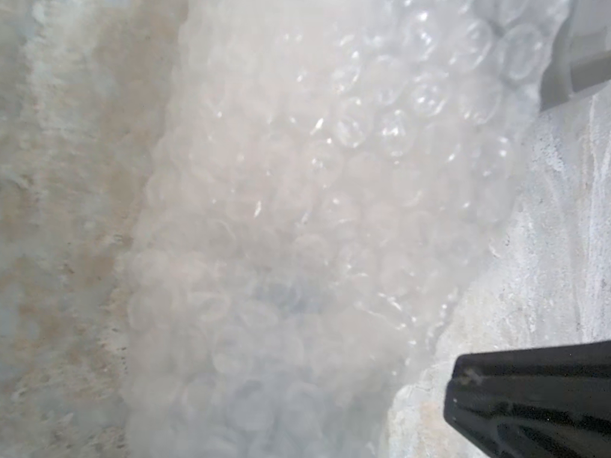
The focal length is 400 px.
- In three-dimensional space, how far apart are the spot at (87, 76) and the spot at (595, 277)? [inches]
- 11.5 in.
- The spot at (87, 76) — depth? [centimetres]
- 10.1 cm.
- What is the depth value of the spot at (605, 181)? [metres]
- 0.266 m.
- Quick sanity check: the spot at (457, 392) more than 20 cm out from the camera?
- No.
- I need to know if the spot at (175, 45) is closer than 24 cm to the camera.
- Yes.
